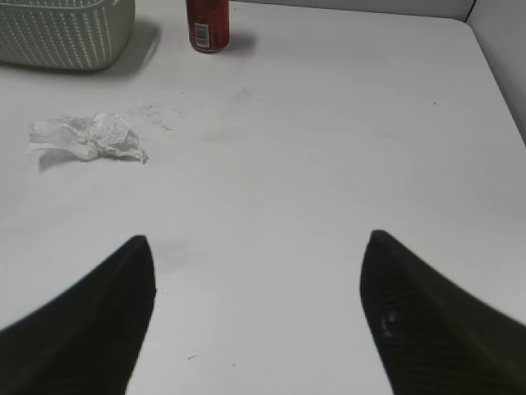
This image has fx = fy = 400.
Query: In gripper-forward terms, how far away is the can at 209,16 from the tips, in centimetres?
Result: 44
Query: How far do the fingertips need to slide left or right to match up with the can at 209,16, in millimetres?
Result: left: 55
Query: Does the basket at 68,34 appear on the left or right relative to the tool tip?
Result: left
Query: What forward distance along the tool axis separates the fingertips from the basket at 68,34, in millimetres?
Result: 384
